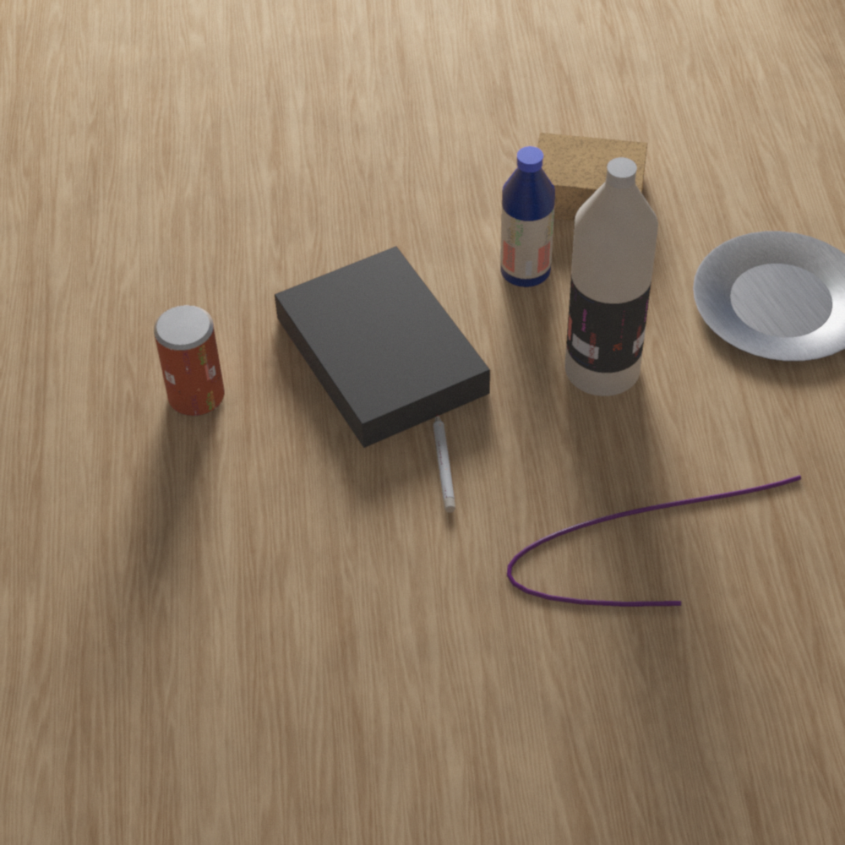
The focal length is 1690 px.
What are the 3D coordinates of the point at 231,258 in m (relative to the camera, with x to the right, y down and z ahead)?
(-0.236, -0.204, 2.096)

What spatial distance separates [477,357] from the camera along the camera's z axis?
6.323ft

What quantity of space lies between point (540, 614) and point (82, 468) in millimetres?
541

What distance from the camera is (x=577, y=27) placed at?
237.0 cm

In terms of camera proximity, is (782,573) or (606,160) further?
(606,160)

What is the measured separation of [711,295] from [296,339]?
0.500 metres

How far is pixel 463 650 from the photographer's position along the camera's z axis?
1.734 meters

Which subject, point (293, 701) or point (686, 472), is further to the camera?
point (686, 472)

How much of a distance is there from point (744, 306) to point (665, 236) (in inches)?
5.90

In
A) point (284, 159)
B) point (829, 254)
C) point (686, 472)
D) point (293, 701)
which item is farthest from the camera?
point (284, 159)

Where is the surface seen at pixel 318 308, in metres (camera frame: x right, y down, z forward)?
(-0.121, -0.134, 1.981)

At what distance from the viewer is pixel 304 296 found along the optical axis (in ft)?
6.540

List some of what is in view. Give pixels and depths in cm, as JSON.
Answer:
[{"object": "bottle", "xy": [610, 284], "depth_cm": 180.2}]

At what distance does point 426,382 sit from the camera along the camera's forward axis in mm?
1906

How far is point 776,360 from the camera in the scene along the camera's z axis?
1.974 metres

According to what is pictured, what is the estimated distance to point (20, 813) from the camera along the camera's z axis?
162.8 cm

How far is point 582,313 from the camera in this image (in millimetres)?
1857

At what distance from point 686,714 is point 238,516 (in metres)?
0.526
